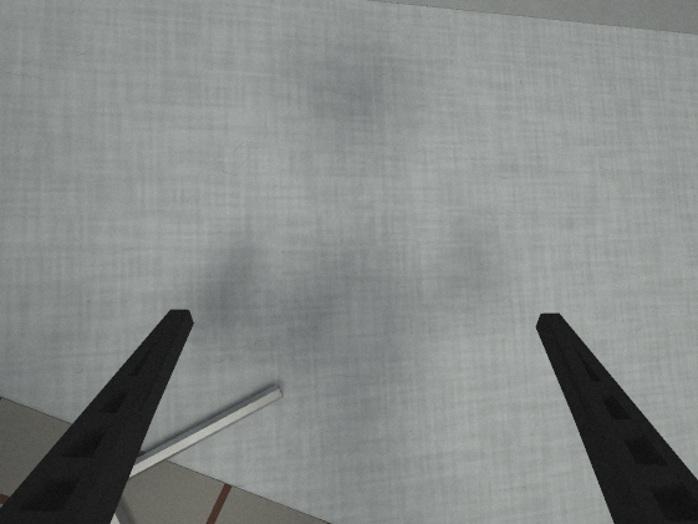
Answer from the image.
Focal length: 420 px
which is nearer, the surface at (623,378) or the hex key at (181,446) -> the hex key at (181,446)
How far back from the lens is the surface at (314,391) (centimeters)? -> 21.2 centimeters
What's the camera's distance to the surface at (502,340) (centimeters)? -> 23.2 centimeters
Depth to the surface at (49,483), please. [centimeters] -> 8.6 centimeters
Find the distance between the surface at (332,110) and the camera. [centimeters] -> 22.5 centimeters
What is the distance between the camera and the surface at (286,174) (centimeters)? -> 21.8 centimeters
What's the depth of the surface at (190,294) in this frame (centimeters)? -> 20.5 centimeters
